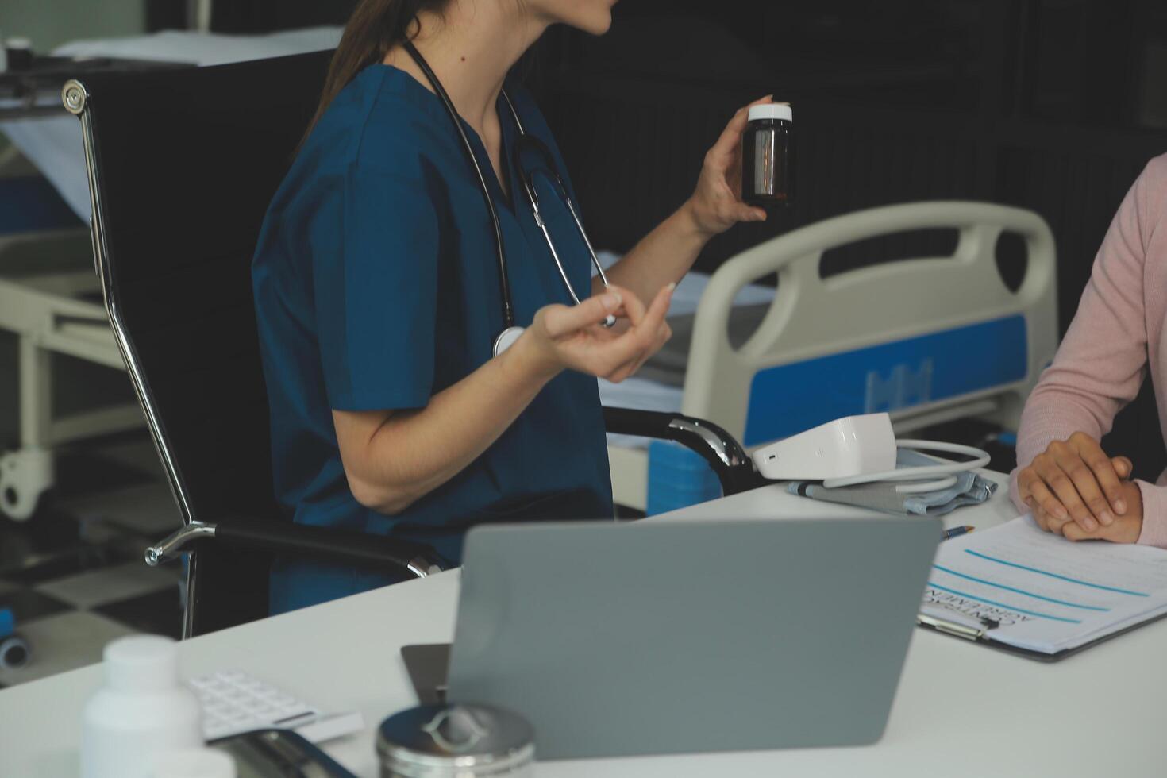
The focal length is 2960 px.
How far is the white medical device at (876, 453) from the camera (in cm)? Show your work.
Edges: (761, 447), (986, 465)
Actual size ≈ 18.2 cm
Size in the image = √((986 - 761)² + (465 - 447)²) = 226 px
Depth = focal length × actual size / size in the image = 2960 × 18.2 / 226 = 238.4 cm
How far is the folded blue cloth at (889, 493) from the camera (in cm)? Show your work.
Edges: (788, 491), (996, 484)
Actual size ≈ 16.8 cm
Size in the image = √((996 - 788)² + (491 - 484)²) = 208 px
Depth = focal length × actual size / size in the image = 2960 × 16.8 / 208 = 239.1 cm
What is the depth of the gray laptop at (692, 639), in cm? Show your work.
Edges: (452, 643), (913, 636)
Actual size ≈ 29.8 cm
Size in the image = √((913 - 452)² + (643 - 636)²) = 461 px
Depth = focal length × actual size / size in the image = 2960 × 29.8 / 461 = 191.3 cm
